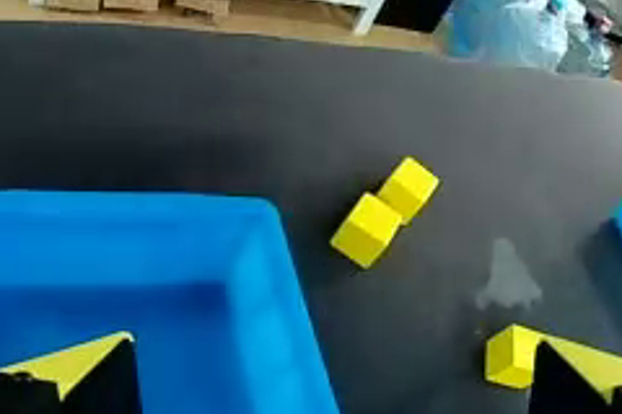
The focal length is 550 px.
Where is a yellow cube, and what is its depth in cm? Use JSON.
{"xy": [369, 226], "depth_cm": 33.5}
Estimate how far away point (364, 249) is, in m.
0.34
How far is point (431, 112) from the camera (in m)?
0.49
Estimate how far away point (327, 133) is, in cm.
42.0
